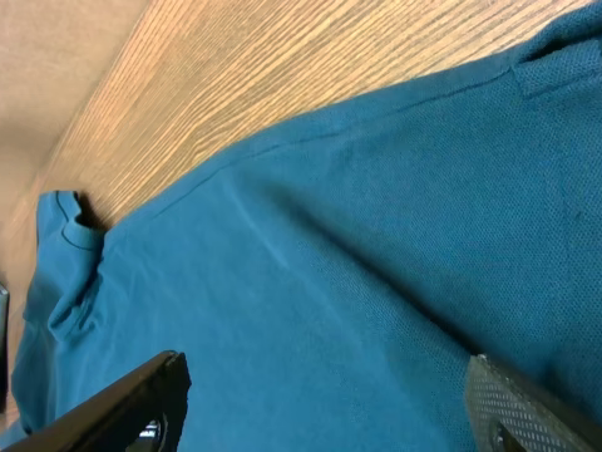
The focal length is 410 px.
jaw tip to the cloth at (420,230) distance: 0.09 metres
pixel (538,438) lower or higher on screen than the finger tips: lower
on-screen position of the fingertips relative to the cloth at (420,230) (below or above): below
